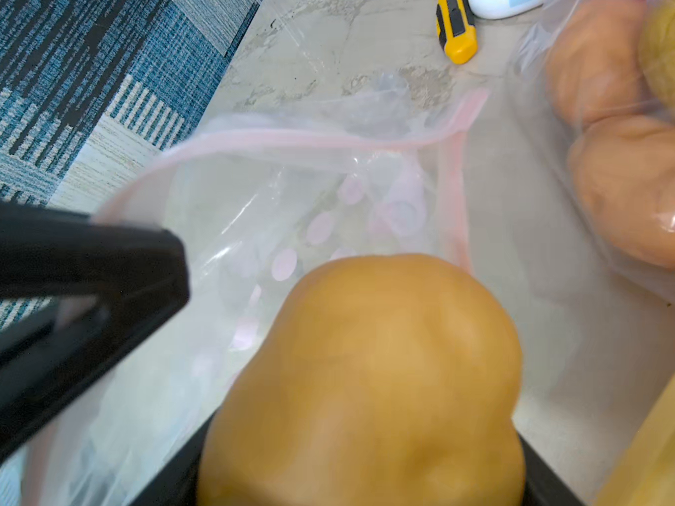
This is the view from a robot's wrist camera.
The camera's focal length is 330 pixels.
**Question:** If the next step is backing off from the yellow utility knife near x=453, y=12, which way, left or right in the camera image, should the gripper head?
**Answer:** left

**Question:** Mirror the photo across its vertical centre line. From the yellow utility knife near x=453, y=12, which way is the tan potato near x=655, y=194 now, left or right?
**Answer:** left

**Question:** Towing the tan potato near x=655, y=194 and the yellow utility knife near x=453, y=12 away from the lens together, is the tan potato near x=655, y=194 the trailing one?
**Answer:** yes

